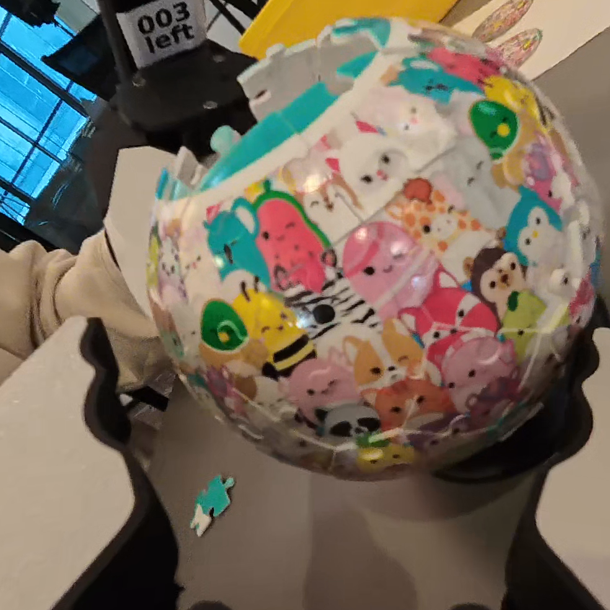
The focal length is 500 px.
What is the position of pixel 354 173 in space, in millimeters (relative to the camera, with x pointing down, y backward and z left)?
(-24, -95, -10)

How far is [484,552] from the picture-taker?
14.4cm

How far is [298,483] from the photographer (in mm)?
237

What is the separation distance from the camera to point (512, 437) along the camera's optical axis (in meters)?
0.153

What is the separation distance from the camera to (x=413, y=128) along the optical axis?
0.096m

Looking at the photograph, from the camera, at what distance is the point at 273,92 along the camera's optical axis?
120 mm

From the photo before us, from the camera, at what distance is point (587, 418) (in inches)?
3.31

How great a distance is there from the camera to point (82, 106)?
5293mm

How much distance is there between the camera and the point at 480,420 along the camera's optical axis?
4.12 inches

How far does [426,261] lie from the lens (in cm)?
9.3
